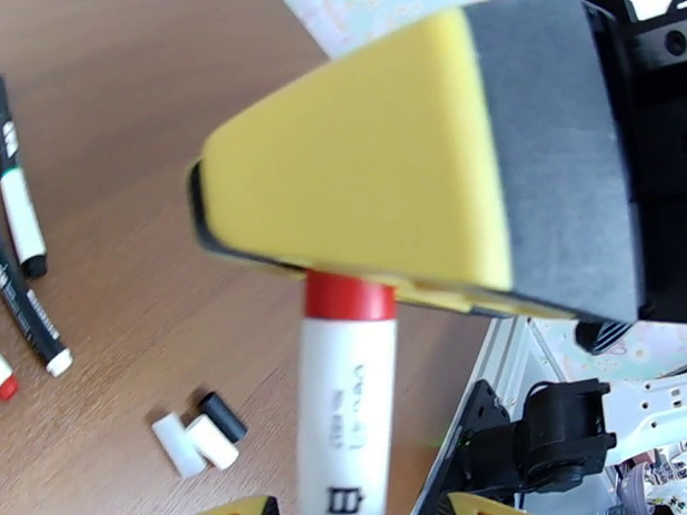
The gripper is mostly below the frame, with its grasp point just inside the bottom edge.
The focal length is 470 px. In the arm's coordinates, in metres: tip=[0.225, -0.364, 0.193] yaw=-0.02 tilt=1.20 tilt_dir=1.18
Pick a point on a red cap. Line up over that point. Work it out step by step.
Red cap: at (350, 296)
Going straight down, the gripper lands at: (126, 508)
Gap right in the image: about -0.034 m (as if seen from straight overhead; perspective puts the point's pixel right of the landing spot)
Gap up in the image: about 0.025 m
Image right, in the arm's axes = (cos(yaw), sin(yaw)) = (cos(-0.02), sin(-0.02)) = (1.000, -0.020)
Image up, in the arm's axes = (-sin(yaw), cos(yaw)) = (0.020, 1.000)
Move = gap right * image right + gap up * image up = -0.034 * (1.000, -0.020) + 0.025 * (0.020, 1.000) = (-0.034, 0.026) m
Goal = tip + move = (0.225, -0.364) + (-0.034, 0.026) = (0.191, -0.338) m
Distance to move = sqrt((-0.034)^2 + 0.026^2) = 0.043 m
Lined up to begin with (within 0.02 m)? 0.043 >= 0.02, so no
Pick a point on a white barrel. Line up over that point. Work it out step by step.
White barrel: at (339, 427)
Going straight down, the gripper lands at: (126, 508)
Gap right in the image: about -0.026 m (as if seen from straight overhead; perspective puts the point's pixel right of the landing spot)
Gap up in the image: about 0.009 m
Image right, in the arm's axes = (cos(yaw), sin(yaw)) = (cos(-0.02), sin(-0.02)) = (1.000, -0.020)
Image up, in the arm's axes = (-sin(yaw), cos(yaw)) = (0.020, 1.000)
Move = gap right * image right + gap up * image up = -0.026 * (1.000, -0.020) + 0.009 * (0.020, 1.000) = (-0.026, 0.010) m
Goal = tip + move = (0.225, -0.364) + (-0.026, 0.010) = (0.199, -0.354) m
Distance to move = sqrt((-0.026)^2 + 0.010^2) = 0.028 m
Lined up to begin with (within 0.02 m)? 0.028 >= 0.02, so no
